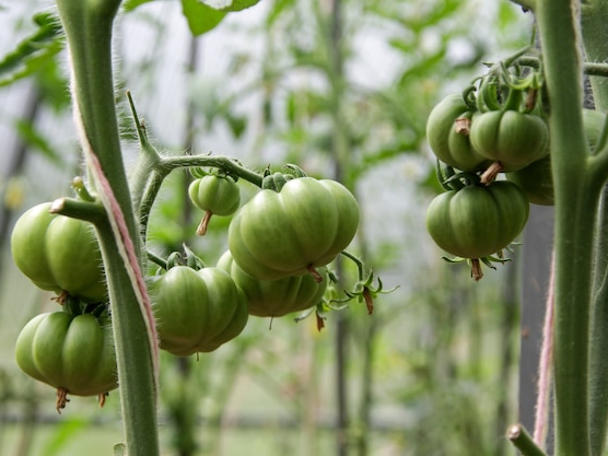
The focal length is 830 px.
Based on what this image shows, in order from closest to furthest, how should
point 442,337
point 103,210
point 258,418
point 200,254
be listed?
point 103,210 → point 200,254 → point 442,337 → point 258,418

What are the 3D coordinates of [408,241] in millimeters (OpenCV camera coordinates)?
(251, 32, 1994)

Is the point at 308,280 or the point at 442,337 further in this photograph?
the point at 442,337

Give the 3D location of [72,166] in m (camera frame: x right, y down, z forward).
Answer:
(-0.40, -0.11, 1.44)

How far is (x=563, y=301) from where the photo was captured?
0.33m

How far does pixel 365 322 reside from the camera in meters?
1.50

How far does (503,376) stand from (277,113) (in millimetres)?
1091

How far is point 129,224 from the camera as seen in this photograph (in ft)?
1.11

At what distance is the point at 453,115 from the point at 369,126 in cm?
133

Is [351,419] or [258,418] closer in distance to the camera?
[351,419]

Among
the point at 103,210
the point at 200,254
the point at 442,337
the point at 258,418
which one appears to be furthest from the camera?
the point at 258,418

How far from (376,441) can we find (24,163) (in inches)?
59.6

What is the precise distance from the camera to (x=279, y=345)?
95.4 inches

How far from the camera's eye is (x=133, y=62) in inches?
69.9

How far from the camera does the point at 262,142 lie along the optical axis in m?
1.57

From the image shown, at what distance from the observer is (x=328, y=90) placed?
1.51m

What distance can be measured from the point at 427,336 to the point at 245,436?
1387 mm

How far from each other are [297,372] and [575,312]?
66.5 inches

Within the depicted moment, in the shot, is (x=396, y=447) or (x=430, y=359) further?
(x=396, y=447)

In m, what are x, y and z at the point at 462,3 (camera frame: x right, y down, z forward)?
(0.31, -0.45, 1.65)

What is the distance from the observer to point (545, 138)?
36 centimetres

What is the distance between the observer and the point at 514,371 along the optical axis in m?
2.01

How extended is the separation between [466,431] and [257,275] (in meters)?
1.31
